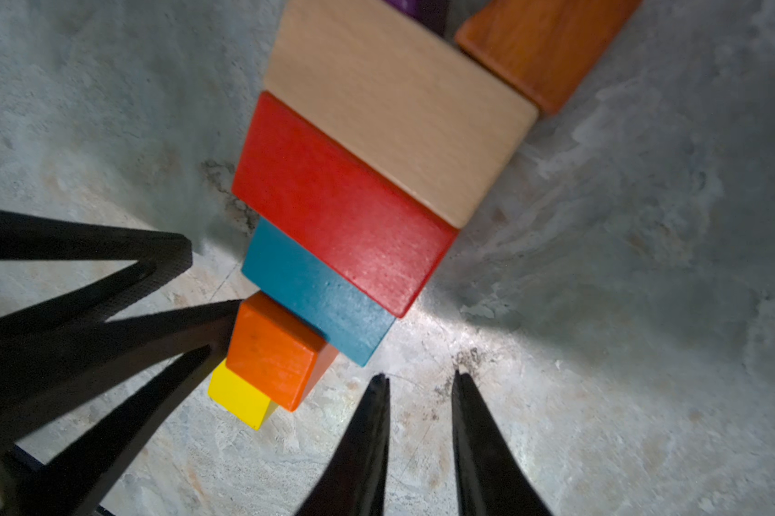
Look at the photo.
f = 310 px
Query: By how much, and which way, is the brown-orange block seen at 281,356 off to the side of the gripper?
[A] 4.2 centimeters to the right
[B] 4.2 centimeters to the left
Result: B
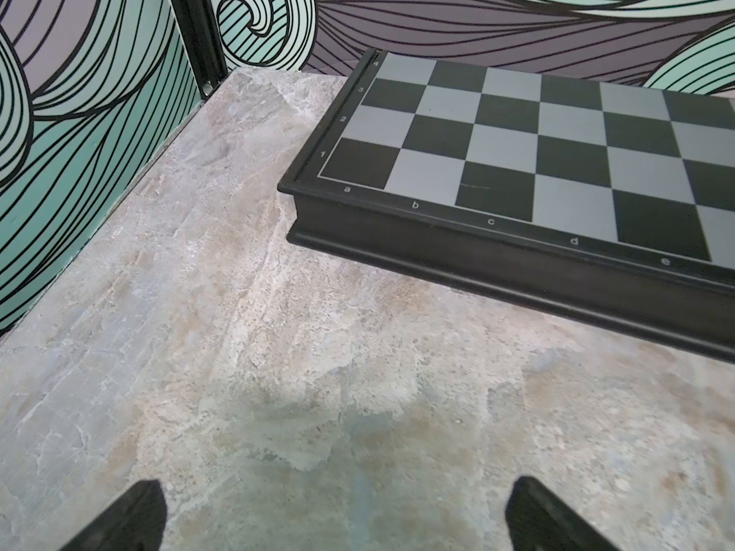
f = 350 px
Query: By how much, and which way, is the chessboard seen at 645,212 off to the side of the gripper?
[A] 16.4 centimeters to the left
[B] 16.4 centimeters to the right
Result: B
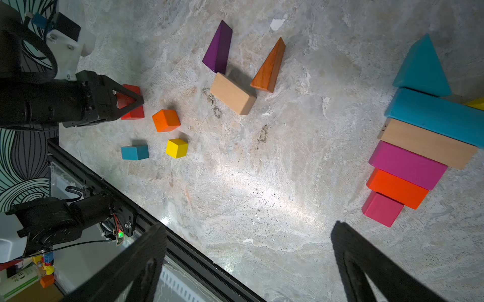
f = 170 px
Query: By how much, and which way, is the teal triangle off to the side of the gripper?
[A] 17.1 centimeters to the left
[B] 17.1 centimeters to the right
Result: B
